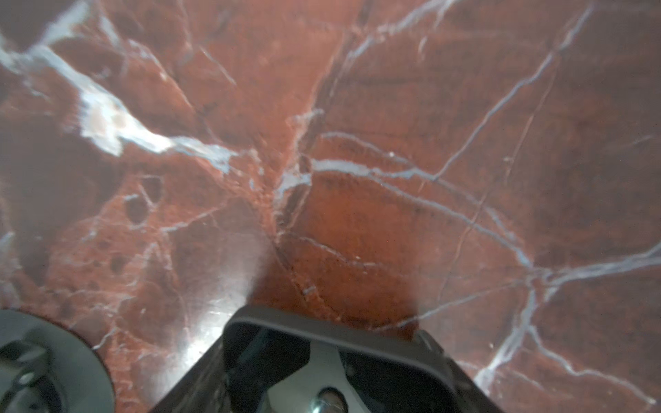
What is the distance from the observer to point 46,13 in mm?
88

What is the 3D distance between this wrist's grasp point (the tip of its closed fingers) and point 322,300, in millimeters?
15

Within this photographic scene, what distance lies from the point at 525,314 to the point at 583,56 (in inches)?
3.43

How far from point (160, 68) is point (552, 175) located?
14.8cm

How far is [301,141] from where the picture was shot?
8.8 centimetres

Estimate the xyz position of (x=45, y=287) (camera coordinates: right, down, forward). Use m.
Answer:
(-0.128, 0.034, 0.108)

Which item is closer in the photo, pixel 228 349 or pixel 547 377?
pixel 228 349

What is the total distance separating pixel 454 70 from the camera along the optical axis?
0.263ft

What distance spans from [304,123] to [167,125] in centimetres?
5.4

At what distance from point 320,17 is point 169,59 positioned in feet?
0.190

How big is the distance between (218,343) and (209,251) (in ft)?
0.123

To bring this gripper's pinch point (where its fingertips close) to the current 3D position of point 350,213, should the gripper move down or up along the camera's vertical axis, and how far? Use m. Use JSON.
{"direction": "up", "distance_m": 0.049}

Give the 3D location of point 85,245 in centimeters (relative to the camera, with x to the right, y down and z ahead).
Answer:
(-10.4, 1.5, 10.2)

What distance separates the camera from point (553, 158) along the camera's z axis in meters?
0.082

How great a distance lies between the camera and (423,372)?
6.7 centimetres

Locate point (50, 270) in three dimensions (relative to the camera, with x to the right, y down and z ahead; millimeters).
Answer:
(-124, 27, 106)

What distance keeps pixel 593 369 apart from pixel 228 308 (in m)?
0.151

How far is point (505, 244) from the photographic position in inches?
3.46

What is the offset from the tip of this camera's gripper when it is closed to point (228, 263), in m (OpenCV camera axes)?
(-0.038, -0.029, 0.004)

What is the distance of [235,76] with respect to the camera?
0.283ft

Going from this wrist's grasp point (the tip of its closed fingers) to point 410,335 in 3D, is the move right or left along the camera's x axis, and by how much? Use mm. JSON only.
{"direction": "right", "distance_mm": 38}

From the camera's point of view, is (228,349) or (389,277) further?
(389,277)

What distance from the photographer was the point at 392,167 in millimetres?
87

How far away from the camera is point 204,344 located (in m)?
0.105

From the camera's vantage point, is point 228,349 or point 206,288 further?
point 206,288
